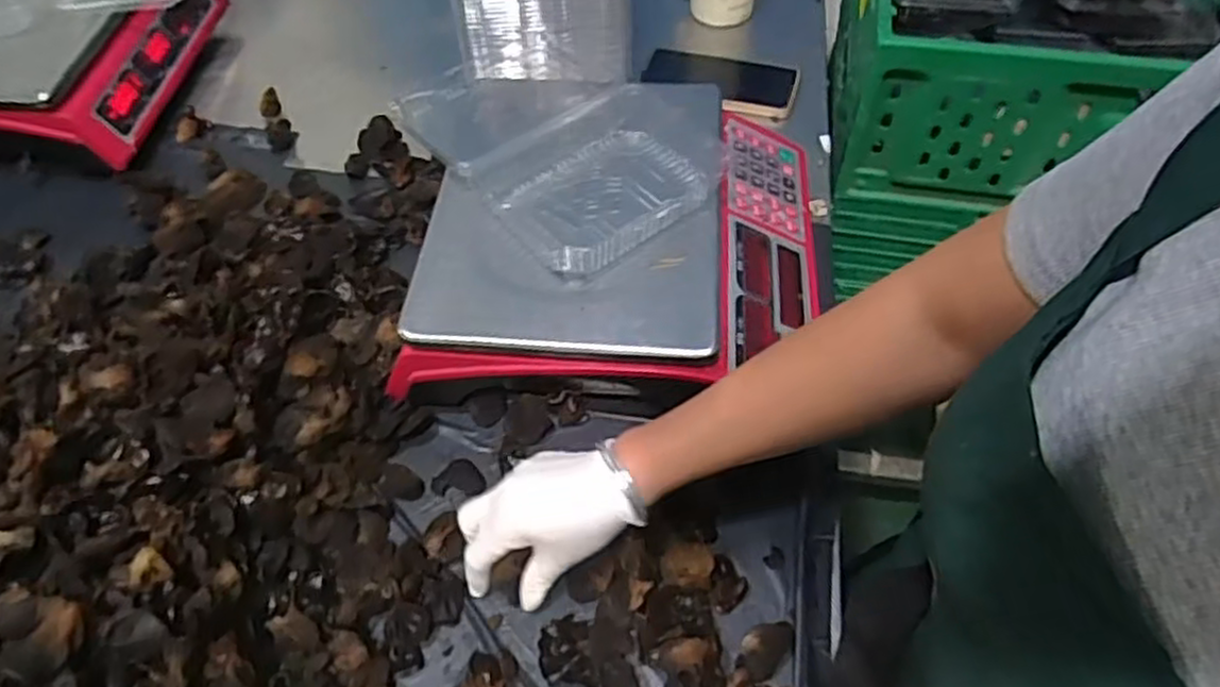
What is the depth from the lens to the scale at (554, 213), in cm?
63.6
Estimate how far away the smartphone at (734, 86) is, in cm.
84.6
